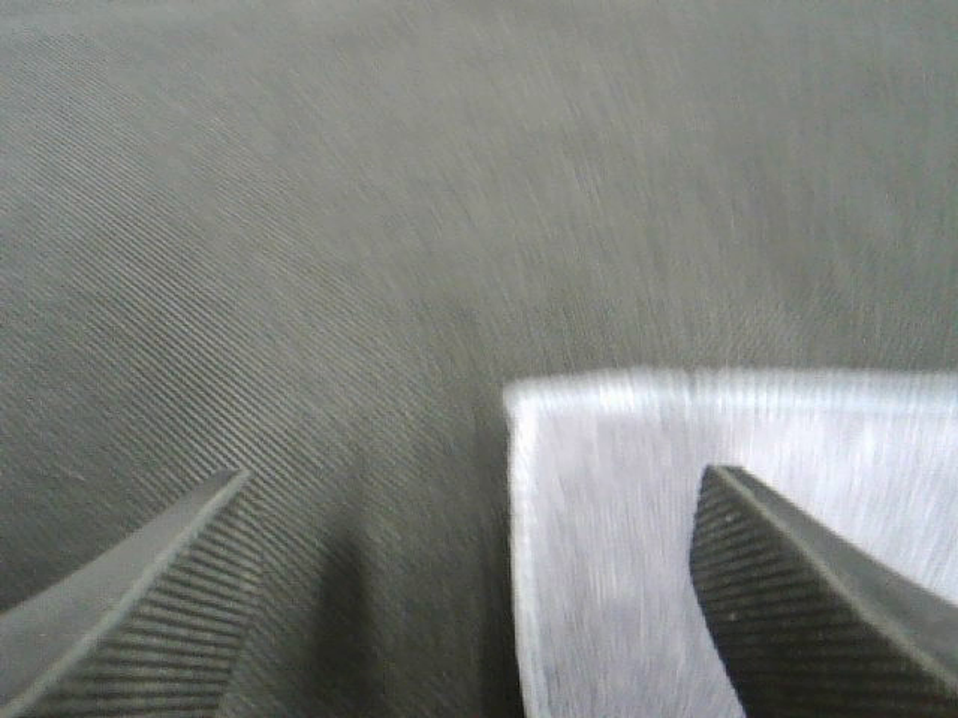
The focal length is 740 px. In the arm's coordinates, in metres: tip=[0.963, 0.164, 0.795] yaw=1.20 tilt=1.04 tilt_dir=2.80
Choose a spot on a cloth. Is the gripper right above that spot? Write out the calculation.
Cloth: pixel (301, 225)
Going straight down, the gripper lands at: (481, 639)
Error right in the picture: about -0.063 m
Error up in the picture: about 0.143 m
Picture right, in the arm's axes = (cos(yaw), sin(yaw)) = (cos(1.20), sin(1.20)) = (0.362, 0.932)
Picture up, in the arm's axes = (-sin(yaw), cos(yaw)) = (-0.932, 0.362)
Move = error right * picture right + error up * picture up = -0.063 * (0.362, 0.932) + 0.143 * (-0.932, 0.362) = (-0.156, -0.007) m
Goal = tip + move = (0.963, 0.164) + (-0.156, -0.007) = (0.807, 0.157) m
Length of the move = sqrt((-0.156)^2 + (-0.007)^2) = 0.156 m
Lined up (within 0.02 m)? 0.156 >= 0.02, so no
